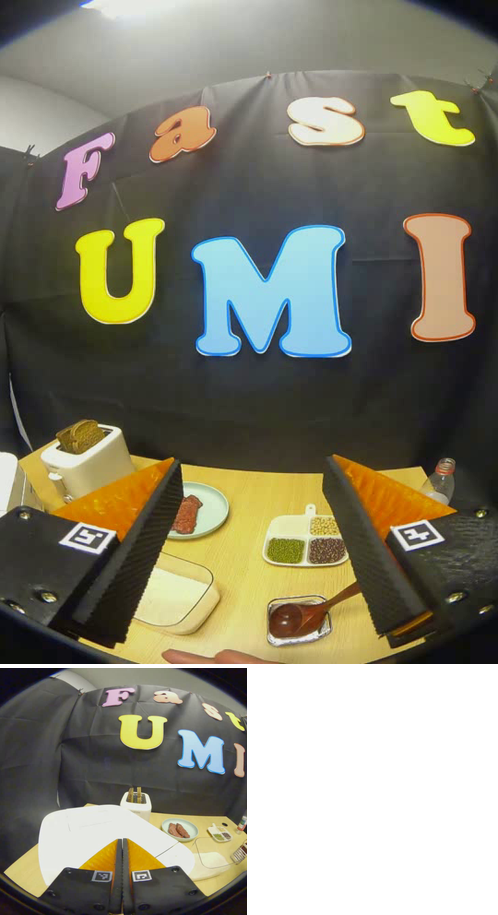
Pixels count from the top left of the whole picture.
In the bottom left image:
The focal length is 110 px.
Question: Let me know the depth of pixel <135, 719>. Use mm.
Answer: About 635 mm.

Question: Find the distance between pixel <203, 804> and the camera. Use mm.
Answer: 651 mm.

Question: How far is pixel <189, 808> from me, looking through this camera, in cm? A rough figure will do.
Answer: The depth is 69 cm.

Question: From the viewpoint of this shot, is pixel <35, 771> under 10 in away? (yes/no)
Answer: No.

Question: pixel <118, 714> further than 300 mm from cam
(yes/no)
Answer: Yes.

